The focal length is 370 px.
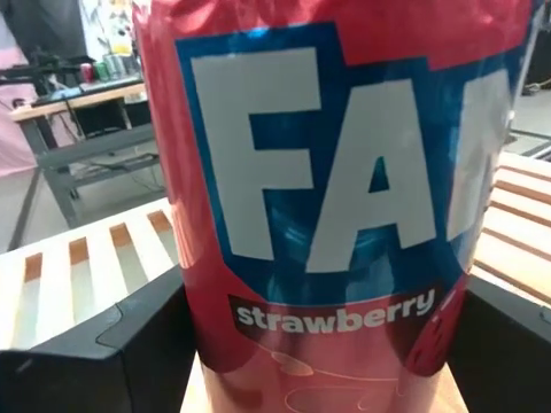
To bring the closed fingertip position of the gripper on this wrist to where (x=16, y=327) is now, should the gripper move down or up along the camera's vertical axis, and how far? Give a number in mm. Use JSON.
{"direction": "down", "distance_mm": 39}

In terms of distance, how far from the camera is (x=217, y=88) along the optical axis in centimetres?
4.7

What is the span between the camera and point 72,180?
2.664 meters

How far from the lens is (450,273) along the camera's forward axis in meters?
0.061

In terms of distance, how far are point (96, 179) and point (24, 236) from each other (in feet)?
2.045

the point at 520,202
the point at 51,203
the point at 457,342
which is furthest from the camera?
the point at 51,203

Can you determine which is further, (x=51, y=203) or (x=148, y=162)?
(x=51, y=203)

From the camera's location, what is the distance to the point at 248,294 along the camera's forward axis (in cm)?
6.3

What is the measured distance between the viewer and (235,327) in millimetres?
68

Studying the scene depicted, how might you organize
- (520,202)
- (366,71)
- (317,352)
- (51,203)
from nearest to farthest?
1. (366,71)
2. (317,352)
3. (520,202)
4. (51,203)

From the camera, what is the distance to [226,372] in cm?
7.7

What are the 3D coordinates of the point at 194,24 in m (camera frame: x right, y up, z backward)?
(-0.010, 0.022, -0.045)

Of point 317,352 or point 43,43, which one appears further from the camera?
point 43,43

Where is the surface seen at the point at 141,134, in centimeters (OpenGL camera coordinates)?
(-92.7, 49.7, -259.2)

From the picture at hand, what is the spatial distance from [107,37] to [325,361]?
4196 mm

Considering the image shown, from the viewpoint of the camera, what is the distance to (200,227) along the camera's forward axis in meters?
0.061

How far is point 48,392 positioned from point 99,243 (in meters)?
0.221

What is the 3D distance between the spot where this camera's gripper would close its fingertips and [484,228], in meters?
0.130

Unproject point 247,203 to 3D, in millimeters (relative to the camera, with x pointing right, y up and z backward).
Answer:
(-4, 0, -54)

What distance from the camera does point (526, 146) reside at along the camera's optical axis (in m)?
2.651

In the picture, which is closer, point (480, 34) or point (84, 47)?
point (480, 34)

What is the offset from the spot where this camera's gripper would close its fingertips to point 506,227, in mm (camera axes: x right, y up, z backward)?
(109, 9, -82)

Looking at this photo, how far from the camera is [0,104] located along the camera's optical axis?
3.695 metres

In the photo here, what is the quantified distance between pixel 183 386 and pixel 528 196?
227 mm

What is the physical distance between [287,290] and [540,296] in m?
0.141

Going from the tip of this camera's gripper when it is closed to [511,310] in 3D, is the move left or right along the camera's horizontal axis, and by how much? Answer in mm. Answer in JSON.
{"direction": "right", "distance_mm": 34}

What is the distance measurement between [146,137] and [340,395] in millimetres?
2742
